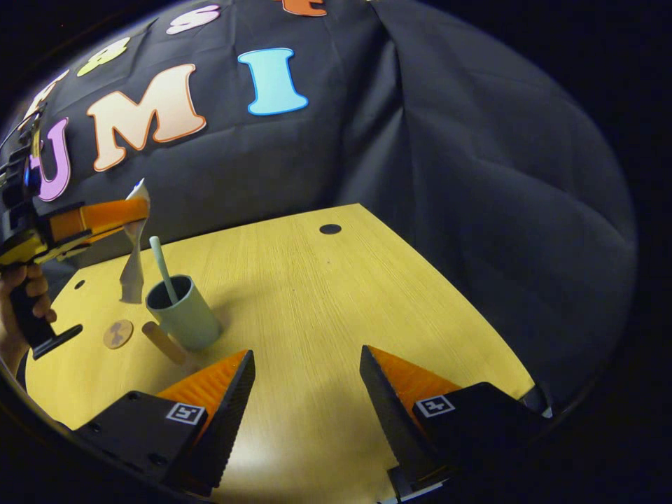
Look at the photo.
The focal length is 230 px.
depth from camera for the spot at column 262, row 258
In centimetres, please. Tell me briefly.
Estimated at 46.0 centimeters.
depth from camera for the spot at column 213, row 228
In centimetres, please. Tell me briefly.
Estimated at 60.2 centimeters.
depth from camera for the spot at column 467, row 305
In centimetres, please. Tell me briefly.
Estimated at 30.0 centimeters.
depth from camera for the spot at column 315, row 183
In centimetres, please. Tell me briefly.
Estimated at 65.3 centimeters.
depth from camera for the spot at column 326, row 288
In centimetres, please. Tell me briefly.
Estimated at 36.5 centimeters.
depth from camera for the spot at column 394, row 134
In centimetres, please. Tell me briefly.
Estimated at 64.6 centimeters.
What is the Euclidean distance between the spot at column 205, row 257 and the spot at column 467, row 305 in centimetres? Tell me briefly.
Roughly 55.5 centimeters.
